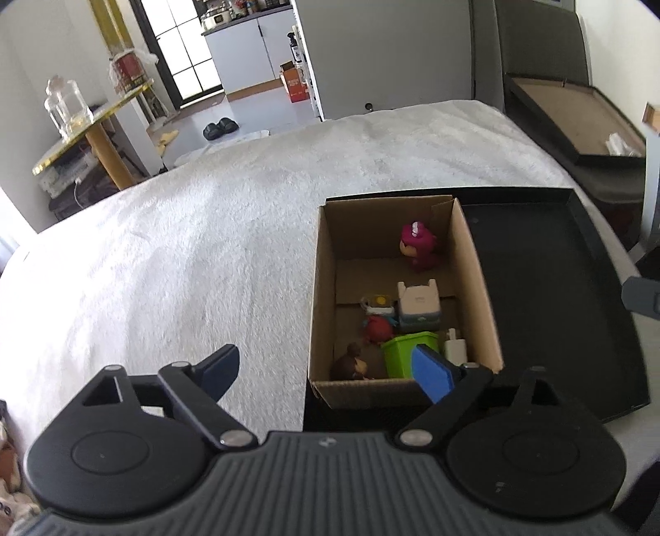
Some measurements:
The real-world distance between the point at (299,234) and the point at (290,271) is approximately six centimetres.
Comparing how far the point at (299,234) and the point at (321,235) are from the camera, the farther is the point at (299,234).
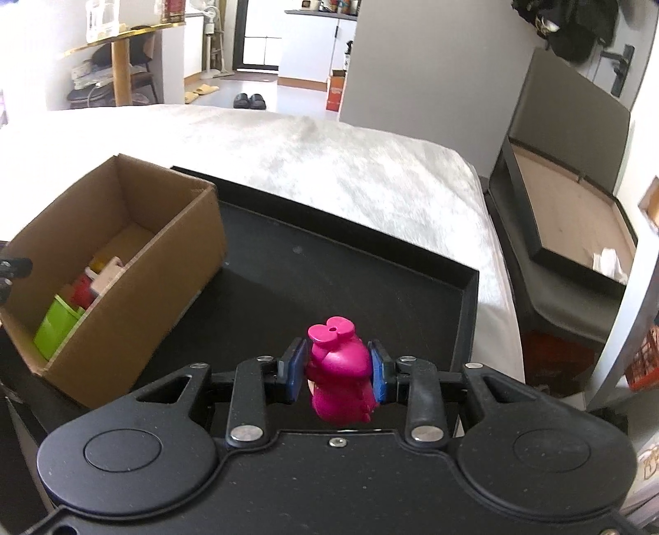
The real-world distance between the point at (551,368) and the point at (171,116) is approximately ninety-one centimetres.
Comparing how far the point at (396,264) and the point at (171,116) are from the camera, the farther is the point at (171,116).
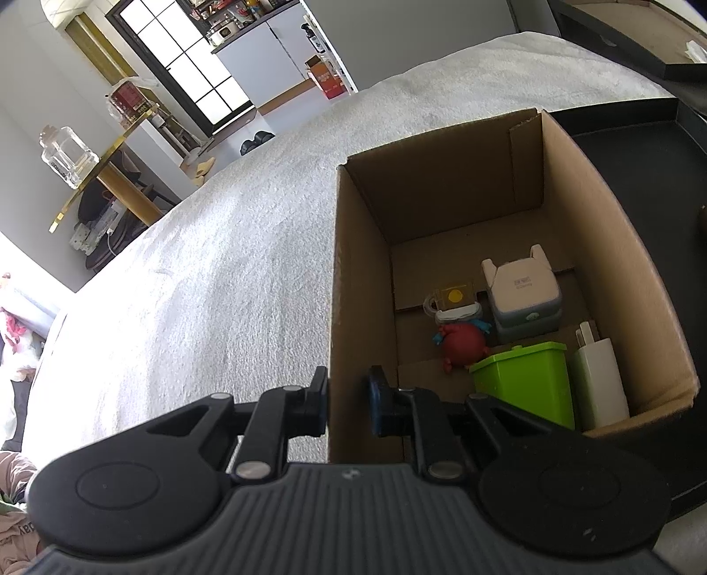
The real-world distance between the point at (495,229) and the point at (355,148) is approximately twenty-six centimetres.
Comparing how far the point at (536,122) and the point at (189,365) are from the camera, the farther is the point at (189,365).
